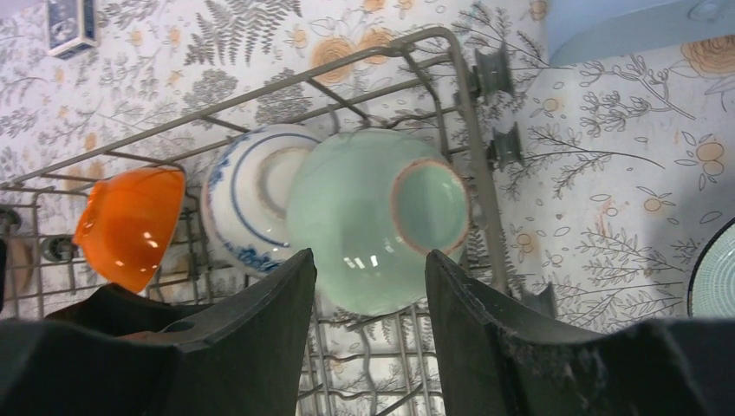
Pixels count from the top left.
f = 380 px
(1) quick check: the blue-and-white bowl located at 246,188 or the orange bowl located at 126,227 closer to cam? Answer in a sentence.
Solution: It's the blue-and-white bowl.
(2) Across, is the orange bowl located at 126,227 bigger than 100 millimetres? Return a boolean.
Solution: false
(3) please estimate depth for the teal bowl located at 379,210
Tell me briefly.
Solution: Maybe 184 millimetres.
